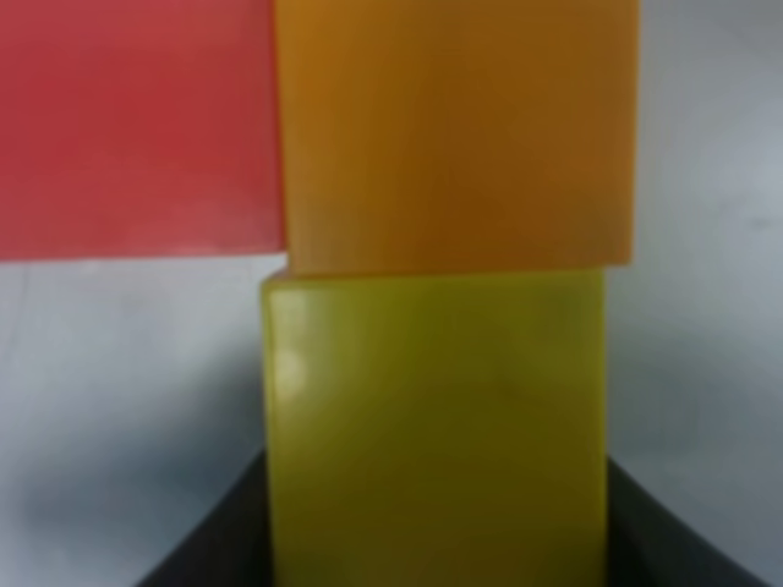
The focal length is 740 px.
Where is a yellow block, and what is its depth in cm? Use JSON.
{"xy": [436, 402], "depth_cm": 8.5}
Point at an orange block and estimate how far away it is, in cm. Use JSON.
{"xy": [458, 131], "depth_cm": 8.3}
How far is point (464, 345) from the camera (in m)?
0.084
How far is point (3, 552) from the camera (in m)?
0.130
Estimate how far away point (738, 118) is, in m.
0.126
